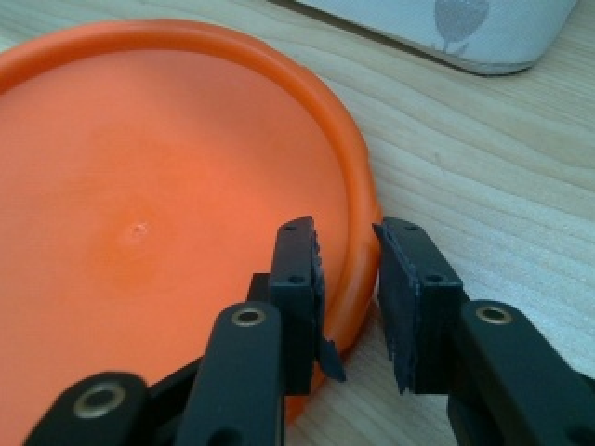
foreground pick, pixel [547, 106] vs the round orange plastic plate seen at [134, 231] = round orange plastic plate seen at [134, 231]
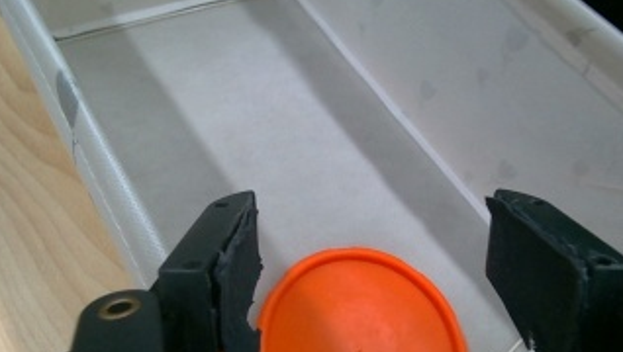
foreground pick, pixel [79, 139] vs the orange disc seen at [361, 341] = pixel [79, 139]
